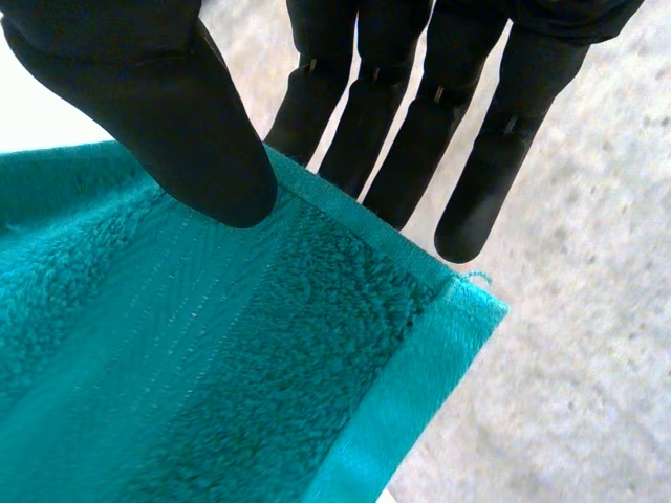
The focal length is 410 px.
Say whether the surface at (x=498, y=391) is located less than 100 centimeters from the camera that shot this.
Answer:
yes
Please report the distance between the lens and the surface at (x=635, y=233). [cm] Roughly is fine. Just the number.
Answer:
48
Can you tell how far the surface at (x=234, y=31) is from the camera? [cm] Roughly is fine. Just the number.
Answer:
78
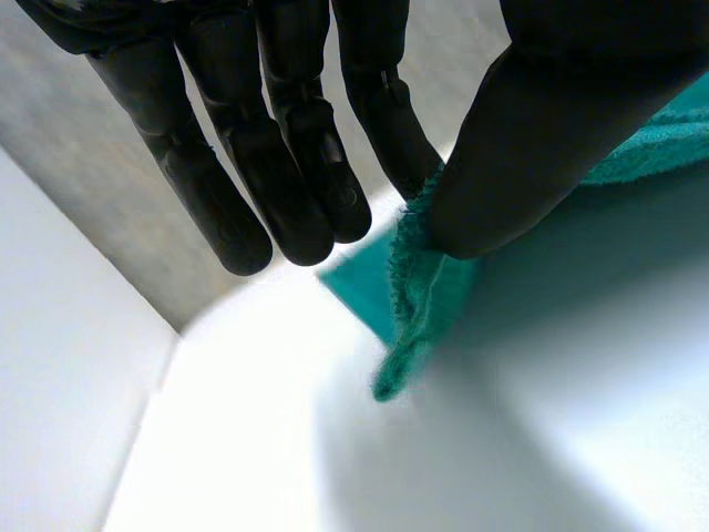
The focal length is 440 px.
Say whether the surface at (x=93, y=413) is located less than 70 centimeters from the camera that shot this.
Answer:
yes
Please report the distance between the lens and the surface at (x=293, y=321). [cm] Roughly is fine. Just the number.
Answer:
43
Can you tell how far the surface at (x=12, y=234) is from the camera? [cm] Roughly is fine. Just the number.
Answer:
43
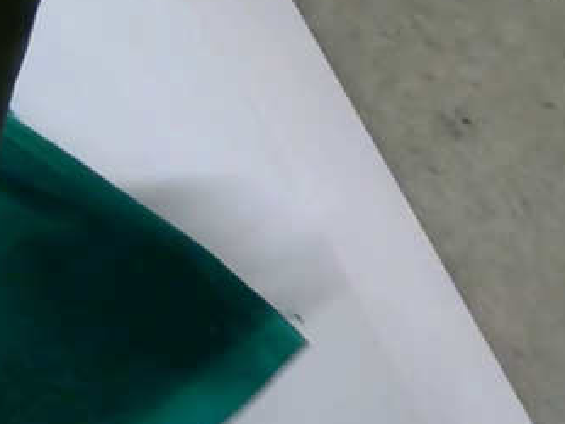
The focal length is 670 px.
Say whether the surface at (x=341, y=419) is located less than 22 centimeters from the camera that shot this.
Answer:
no
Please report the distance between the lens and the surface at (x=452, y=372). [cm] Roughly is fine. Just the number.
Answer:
53
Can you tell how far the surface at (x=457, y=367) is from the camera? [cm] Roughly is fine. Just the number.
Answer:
53
